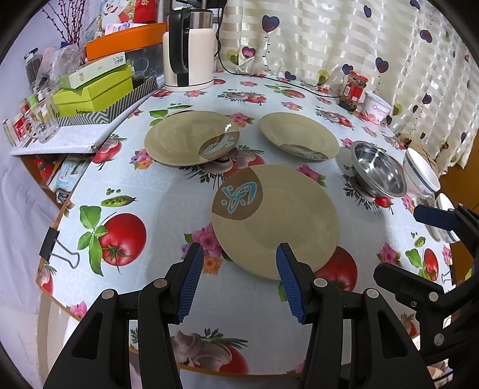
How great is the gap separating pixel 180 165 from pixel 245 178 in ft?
0.282

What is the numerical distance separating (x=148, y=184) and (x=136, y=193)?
0.020 meters

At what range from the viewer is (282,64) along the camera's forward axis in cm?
50.3

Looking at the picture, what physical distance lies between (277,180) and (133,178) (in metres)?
0.198

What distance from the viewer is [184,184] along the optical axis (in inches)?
9.03

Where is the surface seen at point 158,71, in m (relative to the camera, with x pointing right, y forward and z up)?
(-0.287, 0.499, 0.464)

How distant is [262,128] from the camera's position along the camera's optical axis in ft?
0.941

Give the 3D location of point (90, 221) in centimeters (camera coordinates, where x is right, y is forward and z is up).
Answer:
(-19.3, 18.4, -2.7)

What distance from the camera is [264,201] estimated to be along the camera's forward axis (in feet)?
0.719

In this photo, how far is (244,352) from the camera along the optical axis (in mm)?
125

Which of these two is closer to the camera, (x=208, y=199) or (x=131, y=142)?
(x=208, y=199)

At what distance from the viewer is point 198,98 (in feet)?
1.253

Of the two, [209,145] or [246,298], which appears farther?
[209,145]

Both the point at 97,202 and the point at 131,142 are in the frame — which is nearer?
the point at 97,202

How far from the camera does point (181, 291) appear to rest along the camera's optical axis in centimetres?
7.4

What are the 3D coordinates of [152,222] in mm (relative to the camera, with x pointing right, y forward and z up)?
(-98, 195, -24)

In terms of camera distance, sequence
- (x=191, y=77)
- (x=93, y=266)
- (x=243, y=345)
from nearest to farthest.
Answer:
(x=243, y=345) → (x=93, y=266) → (x=191, y=77)

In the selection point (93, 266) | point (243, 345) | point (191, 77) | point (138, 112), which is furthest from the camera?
point (191, 77)

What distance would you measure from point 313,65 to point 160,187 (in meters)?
0.646

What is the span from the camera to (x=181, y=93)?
1.308 ft

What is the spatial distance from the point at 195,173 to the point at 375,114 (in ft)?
1.957

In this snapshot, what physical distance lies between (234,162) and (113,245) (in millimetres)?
193

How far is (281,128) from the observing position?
0.313m
